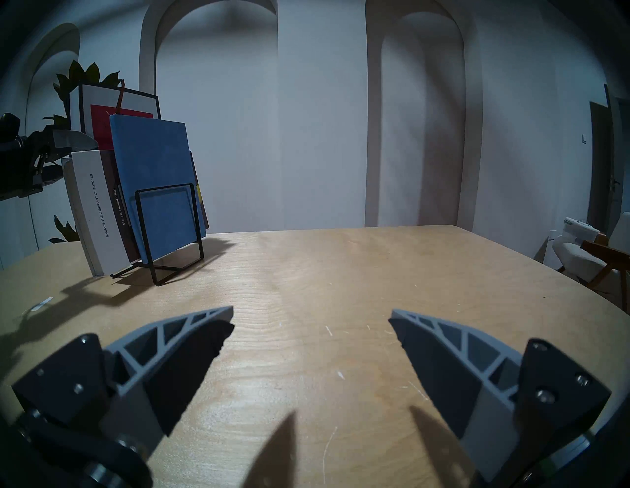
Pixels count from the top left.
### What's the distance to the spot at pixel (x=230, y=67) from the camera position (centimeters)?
Around 132 cm.

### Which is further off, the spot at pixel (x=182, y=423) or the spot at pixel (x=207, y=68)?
The spot at pixel (x=207, y=68).

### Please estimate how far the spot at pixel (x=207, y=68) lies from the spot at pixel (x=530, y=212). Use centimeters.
Around 248 cm.

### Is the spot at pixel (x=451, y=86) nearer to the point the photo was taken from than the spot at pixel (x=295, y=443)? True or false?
False.

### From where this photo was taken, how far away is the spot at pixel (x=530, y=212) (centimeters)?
Around 158 cm.

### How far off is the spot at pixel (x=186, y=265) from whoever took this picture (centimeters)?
Around 41 cm.

